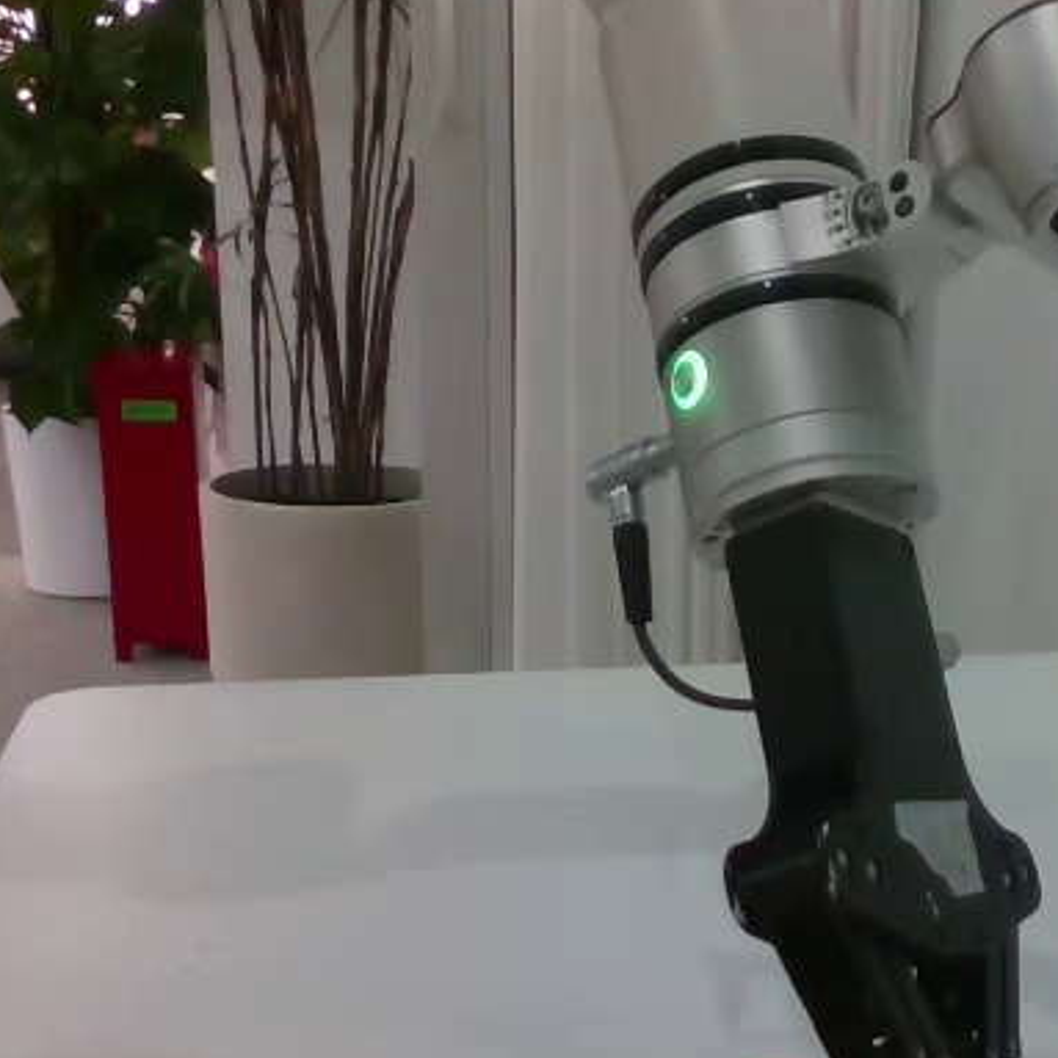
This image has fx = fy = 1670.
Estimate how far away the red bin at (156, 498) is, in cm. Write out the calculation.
Real size ≈ 53.1 cm
Opposite edges: (143, 348), (154, 649)
Size in the image = √((154 − 143)² + (649 − 348)²) = 301 px
Depth = focal length × real size / size in the image = 1670 × 53.1 / 301 = 294.6 cm
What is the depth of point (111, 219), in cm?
270.7
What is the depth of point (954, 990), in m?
0.35
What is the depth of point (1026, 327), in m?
1.32
